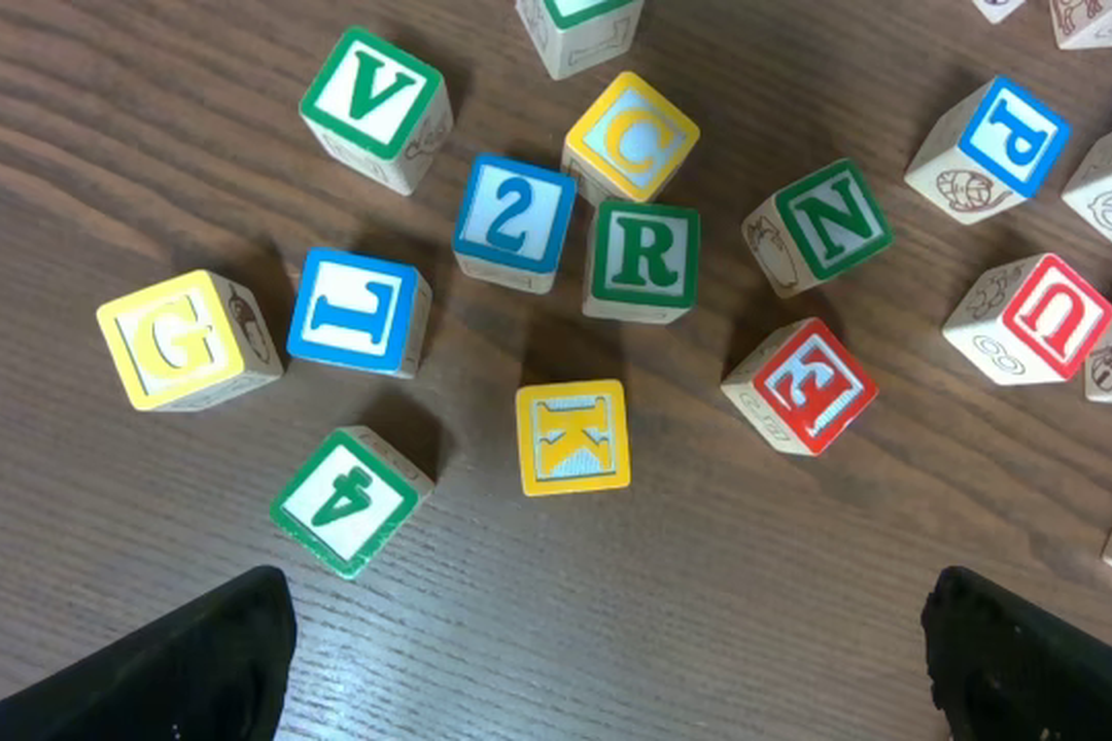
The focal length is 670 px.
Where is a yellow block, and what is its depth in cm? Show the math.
Position in the image: (573, 453)
Opposite edges: (520, 442), (627, 433)
Size in the image = √((627 − 520)² + (442 − 433)²) = 107 px
Physical size ≈ 3.0 cm
Distance = focal length × physical size / size in the image = 670 × 3.0 / 107 = 18.8 cm
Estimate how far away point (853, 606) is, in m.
0.22
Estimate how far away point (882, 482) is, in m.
0.23
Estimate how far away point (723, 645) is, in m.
0.22
